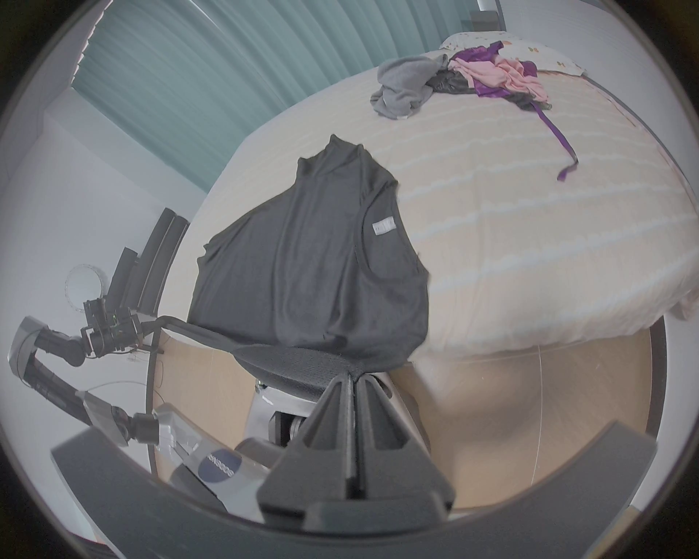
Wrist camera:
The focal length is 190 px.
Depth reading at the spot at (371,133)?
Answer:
386mm
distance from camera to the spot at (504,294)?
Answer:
172mm
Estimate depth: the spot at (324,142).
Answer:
464mm
